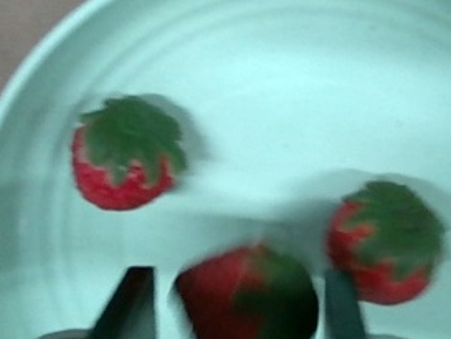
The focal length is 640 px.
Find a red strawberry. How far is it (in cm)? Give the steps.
Pixel: (384, 235)
Edge pixels: (348, 195), (423, 288)
Size in the image = √((423 - 348)² + (288 - 195)²) = 119 px
True size ≈ 3.2 cm
Depth = focal length × true size / size in the image = 640 × 3.2 / 119 = 17.2 cm
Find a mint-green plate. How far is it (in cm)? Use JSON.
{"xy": [322, 63], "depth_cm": 17.8}
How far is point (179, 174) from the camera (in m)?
0.181
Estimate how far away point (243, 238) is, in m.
0.195
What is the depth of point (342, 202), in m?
0.186
